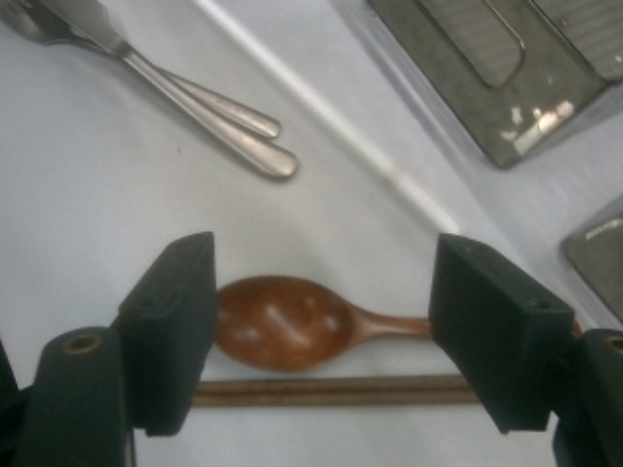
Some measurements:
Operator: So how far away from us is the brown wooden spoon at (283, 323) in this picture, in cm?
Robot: 17.7 centimetres
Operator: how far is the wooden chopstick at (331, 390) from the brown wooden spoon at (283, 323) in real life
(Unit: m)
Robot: 0.037 metres
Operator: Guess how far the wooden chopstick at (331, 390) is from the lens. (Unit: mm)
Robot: 185 millimetres
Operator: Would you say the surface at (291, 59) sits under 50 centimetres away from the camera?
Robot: yes
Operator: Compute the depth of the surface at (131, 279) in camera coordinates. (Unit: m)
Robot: 0.188 metres
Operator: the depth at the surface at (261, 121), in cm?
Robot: 23.0 centimetres
